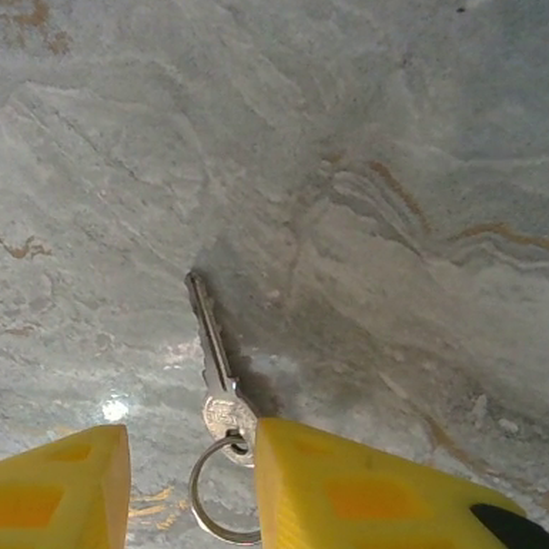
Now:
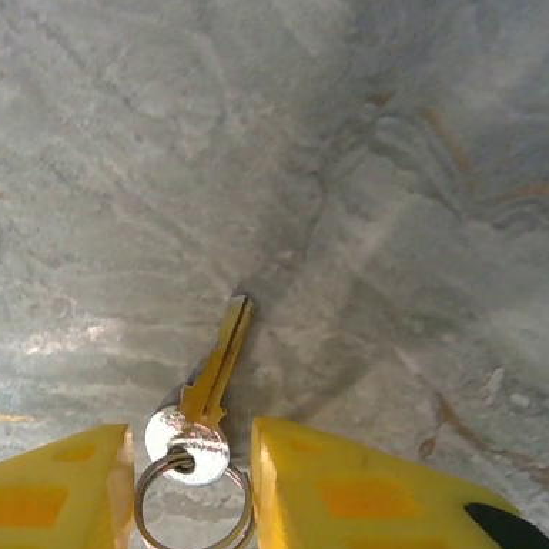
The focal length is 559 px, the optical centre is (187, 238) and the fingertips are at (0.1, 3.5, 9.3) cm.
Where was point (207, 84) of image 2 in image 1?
[190, 155]
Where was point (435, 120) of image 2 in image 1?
[384, 171]
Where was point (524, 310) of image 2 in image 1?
[496, 339]
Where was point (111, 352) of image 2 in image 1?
[146, 379]
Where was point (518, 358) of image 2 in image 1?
[499, 385]
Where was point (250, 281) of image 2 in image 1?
[248, 317]
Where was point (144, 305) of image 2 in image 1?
[166, 339]
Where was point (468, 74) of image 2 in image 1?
[407, 130]
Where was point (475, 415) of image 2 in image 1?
[467, 439]
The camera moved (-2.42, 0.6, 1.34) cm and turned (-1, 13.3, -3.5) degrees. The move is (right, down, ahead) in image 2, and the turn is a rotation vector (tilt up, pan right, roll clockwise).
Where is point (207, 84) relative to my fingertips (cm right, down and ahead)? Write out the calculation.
In image 1: (190, 155)
Lens distortion: small
With the camera's turn undone = (190, 155) rotated by (1, -13.3, 3.5) degrees = (64, 139)
Parallax in x = 64 - 207 = -143 px
Pixels from centre = 64 - 187 = -123 px
Depth = (focal length * move right - pixels from centre * move ahead) / parallax = (559 * (-2.42) - (-123) * 1.34) / (-143) = (-1352.78 - (-164.82)) / (-143) = -1187.96 / (-143) = 8.3 cm
Right of the camera = (x - centre x) * depth / focal length = (207 - 187) * 8.3 / 559 = 0.3 cm
Down from the camera = (y - centre y) * depth / focal length = (84 - 238) * 8.3 / 559 = -2.3 cm
Offset = (right, down, depth) - fingertips = (0.3, -2.3, 8.3) - (0.1, 3.5, 9.3) = (0.2, -5.8, -1.0) cm
Between the fingers? no
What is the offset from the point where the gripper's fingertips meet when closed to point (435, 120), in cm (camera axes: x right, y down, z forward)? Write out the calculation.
In image 1: (384, 171)
Lens distortion: small
With the camera's turn undone = (384, 171) rotated by (1, -13.3, 3.5) degrees = (251, 173)
Parallax in x = 251 - 435 = -184 px
Pixels from centre = 251 - 187 = 64 px
Depth = (focal length * move right - pixels from centre * move ahead) / parallax = (559 * (-2.42) - 64 * 1.34) / (-184) = (-1352.78 - 85.76) / (-184) = -1438.54 / (-184) = 7.8 cm
Right of the camera = (x - centre x) * depth / focal length = (435 - 187) * 7.8 / 559 = 3.5 cm
Down from the camera = (y - centre y) * depth / focal length = (120 - 238) * 7.8 / 559 = -1.6 cm
Offset = (right, down, depth) - fingertips = (3.5, -1.6, 7.8) - (0.1, 3.5, 9.3) = (3.4, -5.1, -1.5) cm
Between the fingers? no
